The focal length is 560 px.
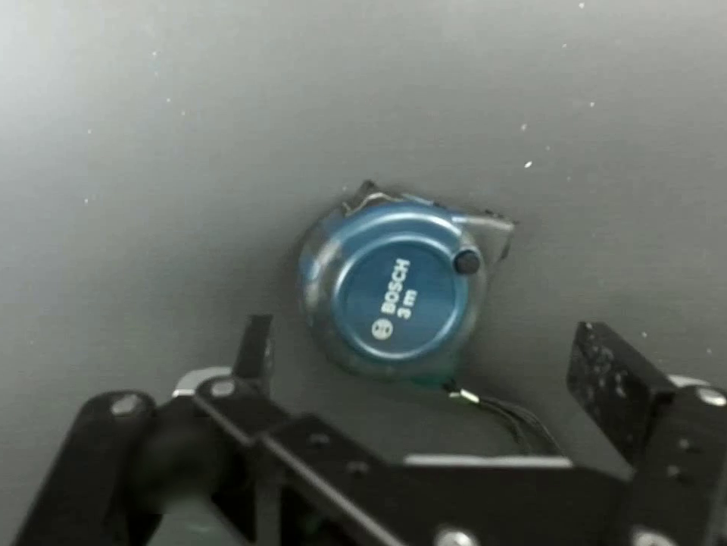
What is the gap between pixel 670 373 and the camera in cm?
23.6

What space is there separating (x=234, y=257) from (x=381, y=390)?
0.079 meters

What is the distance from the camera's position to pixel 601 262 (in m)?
0.217

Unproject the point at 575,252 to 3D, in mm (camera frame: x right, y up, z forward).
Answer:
(79, 7, 215)

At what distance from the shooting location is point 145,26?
0.560ft

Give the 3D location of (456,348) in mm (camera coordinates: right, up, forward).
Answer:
(31, -26, 193)

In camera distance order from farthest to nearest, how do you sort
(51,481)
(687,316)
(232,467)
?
(687,316) > (232,467) > (51,481)

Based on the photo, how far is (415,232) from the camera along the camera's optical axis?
0.175 metres

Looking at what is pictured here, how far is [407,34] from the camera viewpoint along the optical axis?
0.601ft

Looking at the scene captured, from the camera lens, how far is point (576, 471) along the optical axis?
99 millimetres

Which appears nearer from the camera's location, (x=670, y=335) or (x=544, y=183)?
(x=544, y=183)

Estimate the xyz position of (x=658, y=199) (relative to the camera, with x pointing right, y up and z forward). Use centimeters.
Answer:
(10.7, 2.7, 21.3)

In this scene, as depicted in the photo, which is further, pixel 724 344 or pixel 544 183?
pixel 724 344

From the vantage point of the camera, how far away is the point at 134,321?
0.198 metres

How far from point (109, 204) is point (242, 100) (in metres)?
0.058

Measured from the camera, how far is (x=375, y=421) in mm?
225

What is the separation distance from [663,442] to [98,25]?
0.604 feet

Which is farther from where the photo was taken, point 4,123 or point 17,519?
point 17,519

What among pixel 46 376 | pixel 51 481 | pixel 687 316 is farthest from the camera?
pixel 687 316

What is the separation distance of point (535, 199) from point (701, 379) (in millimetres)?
109

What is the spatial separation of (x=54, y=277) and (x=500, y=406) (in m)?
0.178

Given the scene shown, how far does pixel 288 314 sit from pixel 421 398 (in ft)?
0.211

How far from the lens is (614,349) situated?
144mm
